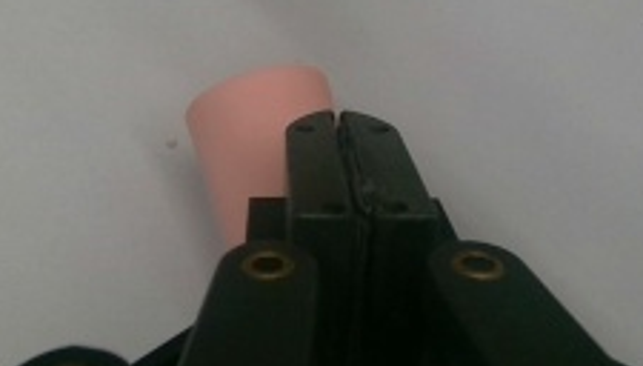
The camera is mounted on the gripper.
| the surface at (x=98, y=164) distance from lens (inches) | 5 |
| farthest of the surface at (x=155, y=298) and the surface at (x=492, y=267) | surface at (x=155, y=298) |
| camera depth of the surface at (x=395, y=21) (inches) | 6 |
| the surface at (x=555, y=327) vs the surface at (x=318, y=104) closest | surface at (x=555, y=327) |
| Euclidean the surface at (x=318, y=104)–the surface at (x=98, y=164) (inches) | 2 |
